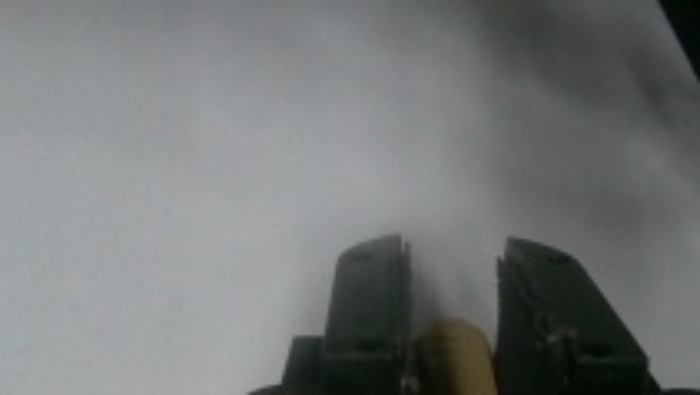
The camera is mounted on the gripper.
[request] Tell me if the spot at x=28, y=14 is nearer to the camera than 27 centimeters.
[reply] yes
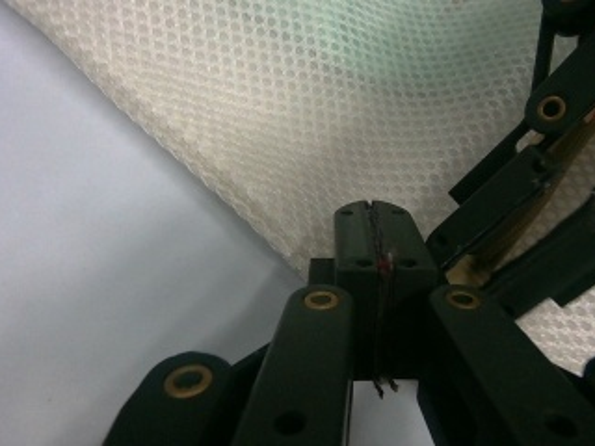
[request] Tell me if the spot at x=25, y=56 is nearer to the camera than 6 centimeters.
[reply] no
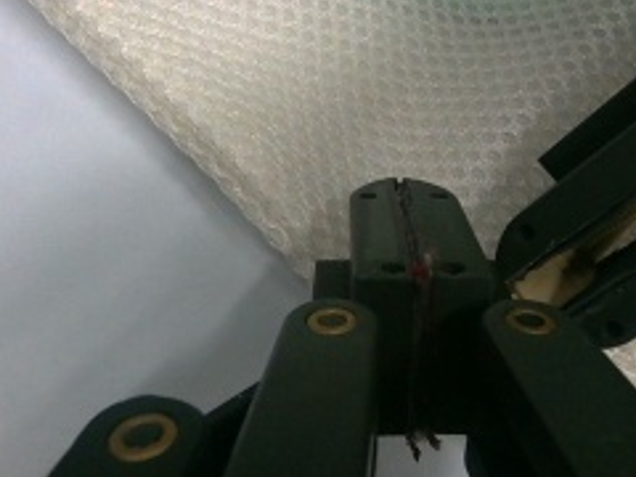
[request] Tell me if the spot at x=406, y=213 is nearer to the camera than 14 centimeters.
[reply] yes
